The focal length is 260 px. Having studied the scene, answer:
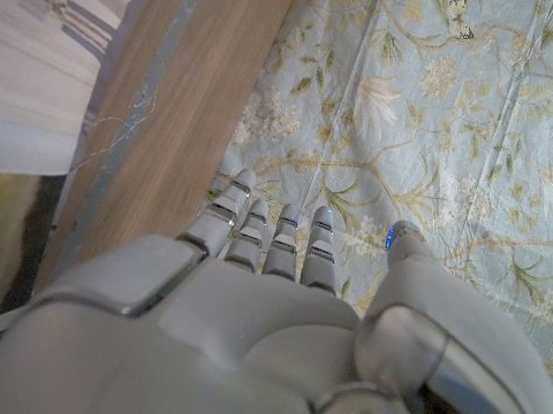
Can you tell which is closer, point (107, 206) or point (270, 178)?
point (107, 206)

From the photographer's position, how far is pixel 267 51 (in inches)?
19.52

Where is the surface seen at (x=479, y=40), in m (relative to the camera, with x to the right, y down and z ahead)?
(0.418, -0.316, 0.493)

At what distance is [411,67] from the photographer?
1.602 ft

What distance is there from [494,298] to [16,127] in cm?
70.7

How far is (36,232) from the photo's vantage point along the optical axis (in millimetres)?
162

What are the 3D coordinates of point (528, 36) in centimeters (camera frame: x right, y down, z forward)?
(52.6, -33.1, 49.2)

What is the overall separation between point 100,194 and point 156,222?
112 mm

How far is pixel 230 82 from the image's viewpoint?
38.9cm

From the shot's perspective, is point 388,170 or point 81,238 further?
point 388,170

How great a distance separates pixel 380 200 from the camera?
18.97 inches

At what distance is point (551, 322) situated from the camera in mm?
481

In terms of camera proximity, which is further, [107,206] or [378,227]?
[378,227]

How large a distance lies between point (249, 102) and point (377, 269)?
1.276 feet

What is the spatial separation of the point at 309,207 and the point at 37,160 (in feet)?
1.291

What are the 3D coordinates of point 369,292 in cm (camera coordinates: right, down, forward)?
(18.5, 15.8, 48.5)

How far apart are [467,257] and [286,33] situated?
0.549 metres

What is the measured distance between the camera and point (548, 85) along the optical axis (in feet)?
1.605

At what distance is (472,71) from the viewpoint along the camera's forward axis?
1.622 feet

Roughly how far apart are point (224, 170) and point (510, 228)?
0.597 meters

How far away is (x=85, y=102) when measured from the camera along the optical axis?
0.161m
